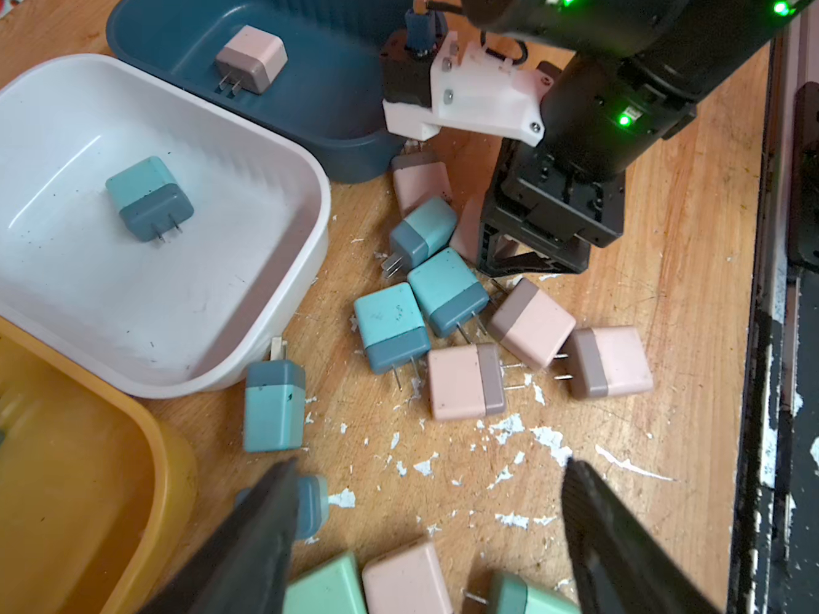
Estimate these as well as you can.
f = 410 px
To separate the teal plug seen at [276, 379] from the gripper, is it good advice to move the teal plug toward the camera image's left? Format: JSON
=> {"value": "yes"}
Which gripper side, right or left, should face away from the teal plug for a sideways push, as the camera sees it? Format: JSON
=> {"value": "right"}
